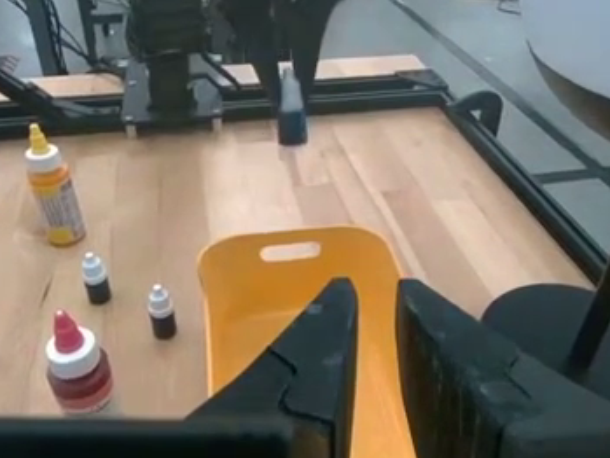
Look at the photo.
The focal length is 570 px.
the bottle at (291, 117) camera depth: 352 millimeters
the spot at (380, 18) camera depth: 3851 millimeters
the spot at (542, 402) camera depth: 61 millimeters
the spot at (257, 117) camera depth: 760 millimeters
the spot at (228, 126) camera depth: 743 millimeters
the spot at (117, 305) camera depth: 483 millimeters
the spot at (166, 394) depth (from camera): 413 millimeters
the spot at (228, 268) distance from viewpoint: 439 millimeters
